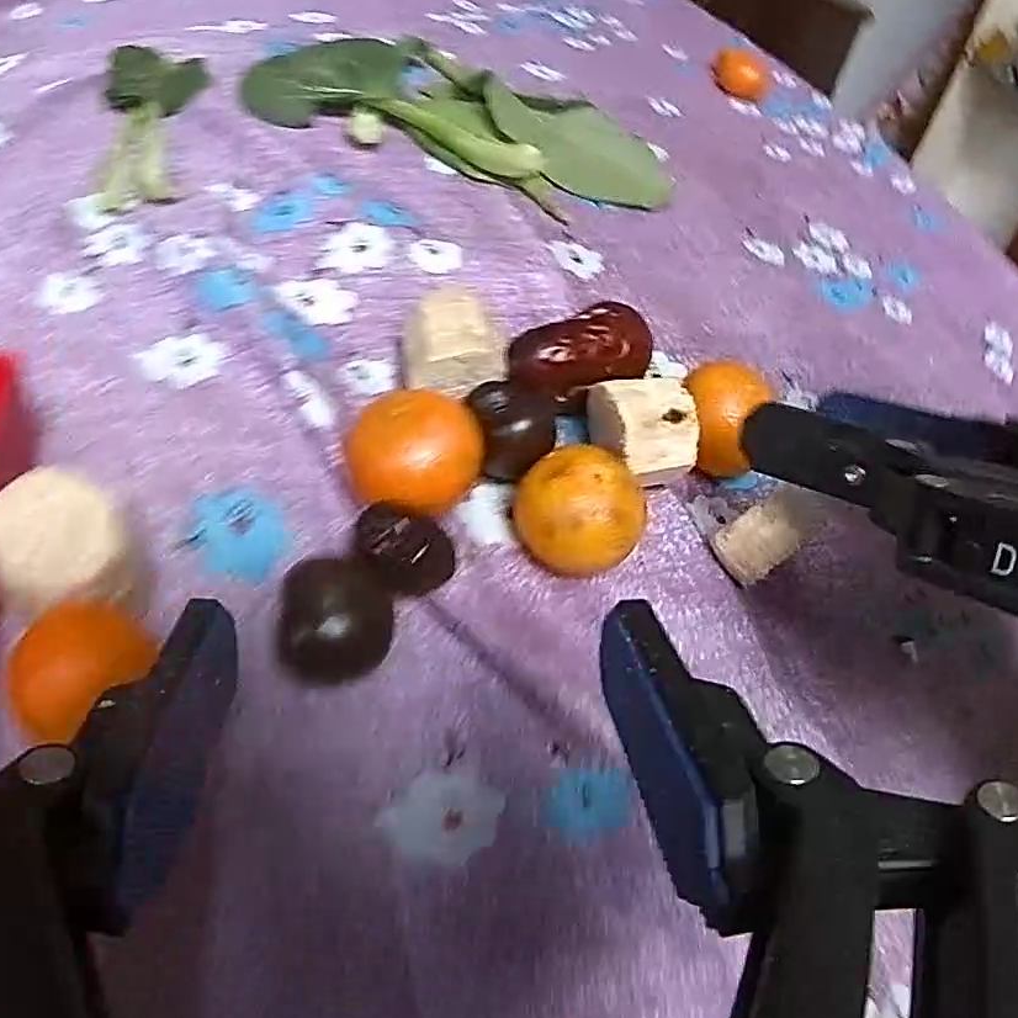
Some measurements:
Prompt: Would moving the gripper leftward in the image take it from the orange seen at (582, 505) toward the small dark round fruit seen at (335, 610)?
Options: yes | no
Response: yes

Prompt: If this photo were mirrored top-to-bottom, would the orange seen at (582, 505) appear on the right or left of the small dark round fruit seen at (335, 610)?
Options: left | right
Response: right

